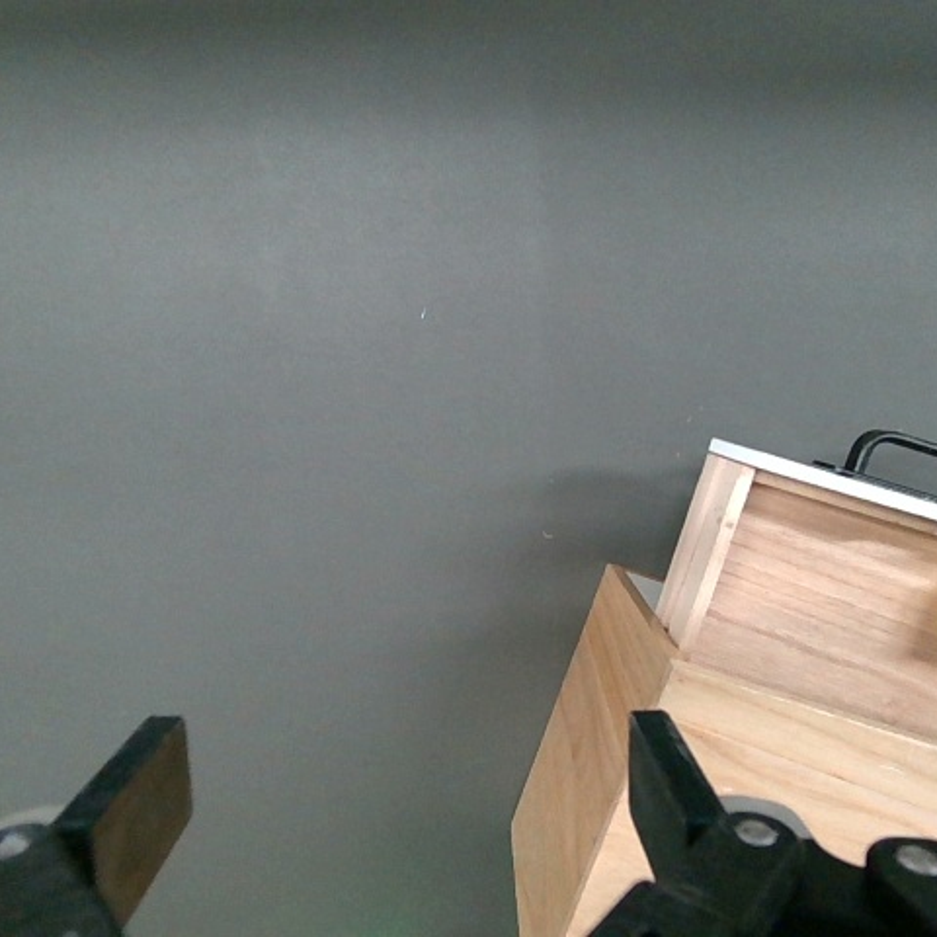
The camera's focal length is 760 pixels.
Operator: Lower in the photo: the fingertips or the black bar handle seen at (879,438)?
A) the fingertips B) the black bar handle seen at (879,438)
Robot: A) the fingertips
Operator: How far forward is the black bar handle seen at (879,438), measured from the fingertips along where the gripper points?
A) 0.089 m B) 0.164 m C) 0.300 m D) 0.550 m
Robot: C) 0.300 m
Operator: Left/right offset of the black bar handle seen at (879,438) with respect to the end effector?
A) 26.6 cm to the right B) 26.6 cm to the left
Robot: A) 26.6 cm to the right
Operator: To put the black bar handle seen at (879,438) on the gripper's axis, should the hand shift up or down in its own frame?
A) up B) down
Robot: A) up
